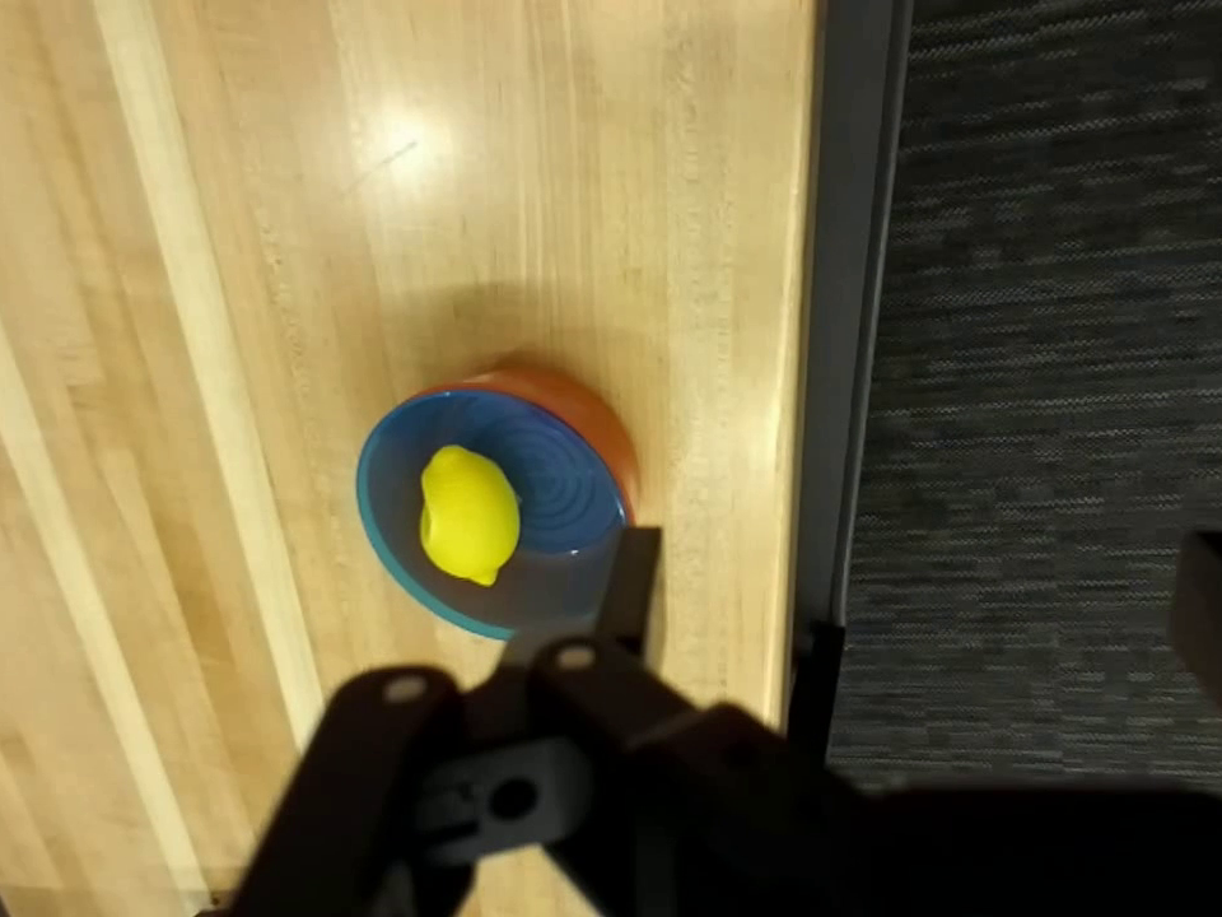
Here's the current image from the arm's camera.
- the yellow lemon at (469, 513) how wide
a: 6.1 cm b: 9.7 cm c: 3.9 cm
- c
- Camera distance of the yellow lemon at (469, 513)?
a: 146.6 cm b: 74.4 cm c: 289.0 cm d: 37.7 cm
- d
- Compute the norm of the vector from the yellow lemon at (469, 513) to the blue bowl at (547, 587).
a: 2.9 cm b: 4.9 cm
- b
